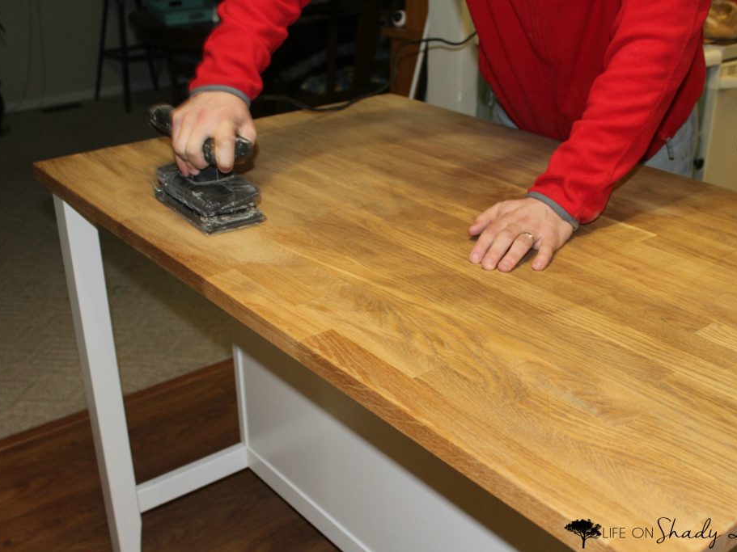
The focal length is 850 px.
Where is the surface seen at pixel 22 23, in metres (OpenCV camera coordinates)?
(-1.86, -1.36, 4.58)

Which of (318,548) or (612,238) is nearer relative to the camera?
(612,238)

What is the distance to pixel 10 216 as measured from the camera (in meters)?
3.24

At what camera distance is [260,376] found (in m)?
1.63

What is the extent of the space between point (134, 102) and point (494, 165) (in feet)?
13.2

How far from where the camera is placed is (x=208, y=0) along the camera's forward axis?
4.48 metres

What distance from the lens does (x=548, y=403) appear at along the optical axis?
0.66m

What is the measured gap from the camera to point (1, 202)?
3.38m

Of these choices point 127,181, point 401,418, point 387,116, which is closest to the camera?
point 401,418

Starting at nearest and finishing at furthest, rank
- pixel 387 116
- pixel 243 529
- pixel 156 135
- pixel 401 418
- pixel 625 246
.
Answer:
pixel 401 418 → pixel 625 246 → pixel 387 116 → pixel 243 529 → pixel 156 135

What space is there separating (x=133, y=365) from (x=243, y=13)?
130 centimetres

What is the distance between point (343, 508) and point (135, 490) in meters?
0.39

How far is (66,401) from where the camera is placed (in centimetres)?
211

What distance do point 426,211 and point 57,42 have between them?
4.29 m

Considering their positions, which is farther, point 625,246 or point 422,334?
point 625,246

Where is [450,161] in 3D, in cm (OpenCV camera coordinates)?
(12, -16, 122)

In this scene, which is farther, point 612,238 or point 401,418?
point 612,238

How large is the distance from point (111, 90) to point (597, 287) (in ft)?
15.1

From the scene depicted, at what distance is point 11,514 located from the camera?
171cm

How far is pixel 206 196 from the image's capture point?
3.29ft

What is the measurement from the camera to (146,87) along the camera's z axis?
5098 mm

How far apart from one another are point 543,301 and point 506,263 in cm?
8

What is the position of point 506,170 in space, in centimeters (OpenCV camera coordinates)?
(19, -15, 117)
